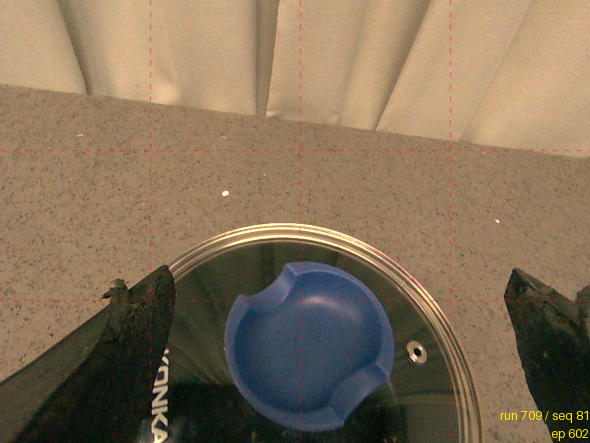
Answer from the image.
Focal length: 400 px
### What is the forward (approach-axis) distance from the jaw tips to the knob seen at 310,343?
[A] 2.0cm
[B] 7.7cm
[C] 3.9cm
[A] 2.0cm

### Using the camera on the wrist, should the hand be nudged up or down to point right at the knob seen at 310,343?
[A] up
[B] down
[B] down

